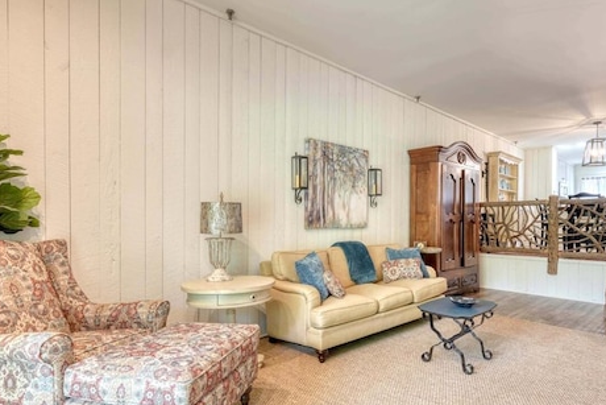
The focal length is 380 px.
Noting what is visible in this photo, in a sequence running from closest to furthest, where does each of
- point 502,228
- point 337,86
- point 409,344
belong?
point 409,344 → point 337,86 → point 502,228

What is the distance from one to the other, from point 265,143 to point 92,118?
4.86 feet

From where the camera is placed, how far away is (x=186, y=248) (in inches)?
134

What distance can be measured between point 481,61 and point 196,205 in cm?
347

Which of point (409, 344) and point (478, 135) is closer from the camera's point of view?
point (409, 344)

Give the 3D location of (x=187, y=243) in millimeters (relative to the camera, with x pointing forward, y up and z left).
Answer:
(3403, -363, 975)

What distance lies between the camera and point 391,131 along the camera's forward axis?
5.42 meters

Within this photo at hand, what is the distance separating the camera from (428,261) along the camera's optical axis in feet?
17.0

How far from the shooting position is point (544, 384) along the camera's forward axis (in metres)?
2.48

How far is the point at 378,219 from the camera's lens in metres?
5.17

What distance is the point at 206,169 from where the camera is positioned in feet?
11.6

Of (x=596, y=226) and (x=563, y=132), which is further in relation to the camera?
(x=563, y=132)

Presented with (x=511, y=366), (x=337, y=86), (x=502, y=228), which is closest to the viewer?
(x=511, y=366)

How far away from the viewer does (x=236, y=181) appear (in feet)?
12.2

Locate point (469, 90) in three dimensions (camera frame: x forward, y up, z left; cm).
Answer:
(520, 157, -236)

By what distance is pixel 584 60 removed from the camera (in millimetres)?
3991

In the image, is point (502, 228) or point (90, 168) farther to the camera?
point (502, 228)

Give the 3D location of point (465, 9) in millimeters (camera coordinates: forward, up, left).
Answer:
(3240, 1657, -1417)

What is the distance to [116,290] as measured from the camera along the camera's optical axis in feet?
9.93

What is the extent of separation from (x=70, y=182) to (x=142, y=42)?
4.06 ft

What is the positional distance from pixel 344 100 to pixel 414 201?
187 cm

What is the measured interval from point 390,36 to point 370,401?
3.33m

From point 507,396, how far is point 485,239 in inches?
187
